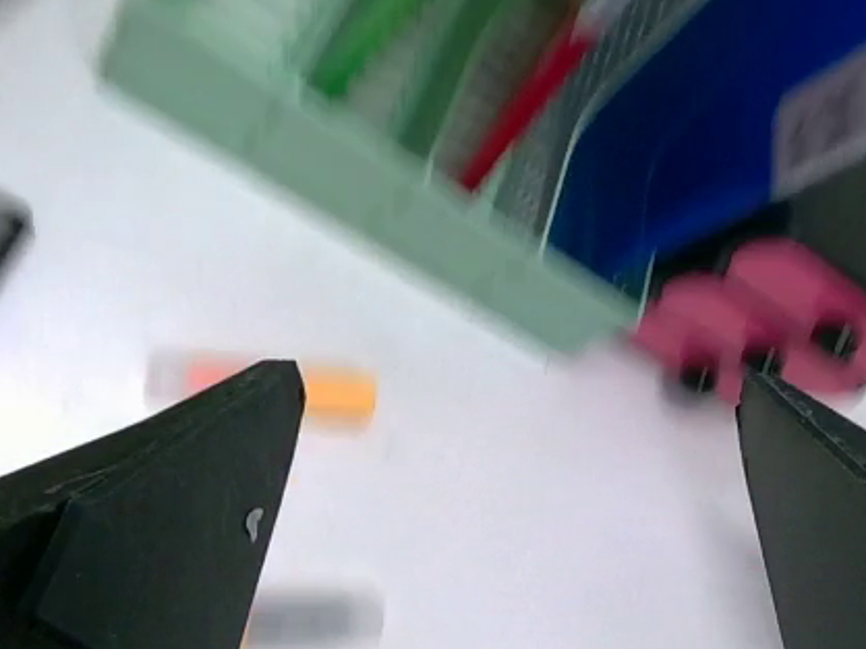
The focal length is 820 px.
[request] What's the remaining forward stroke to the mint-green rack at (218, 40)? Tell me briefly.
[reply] 250 mm or so.
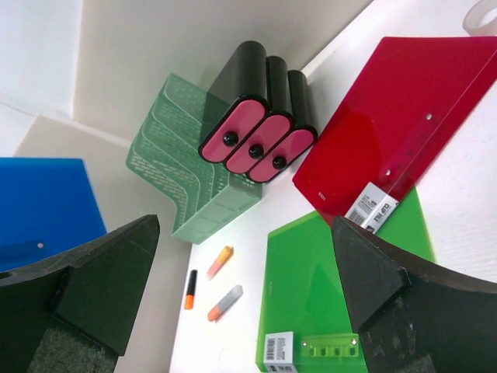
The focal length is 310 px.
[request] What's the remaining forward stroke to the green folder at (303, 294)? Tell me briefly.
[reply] 94 mm or so.
